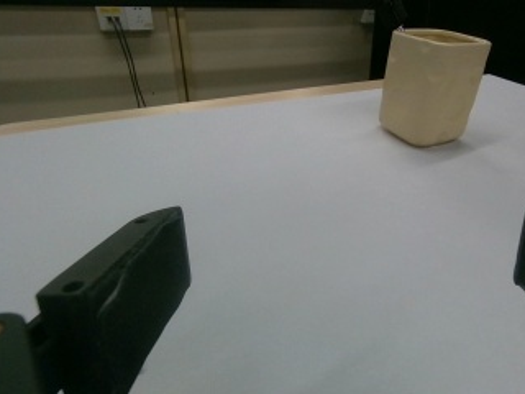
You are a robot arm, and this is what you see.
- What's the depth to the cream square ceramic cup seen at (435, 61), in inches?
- 13.2 inches or so.
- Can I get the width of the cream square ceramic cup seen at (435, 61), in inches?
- Roughly 3.8 inches.
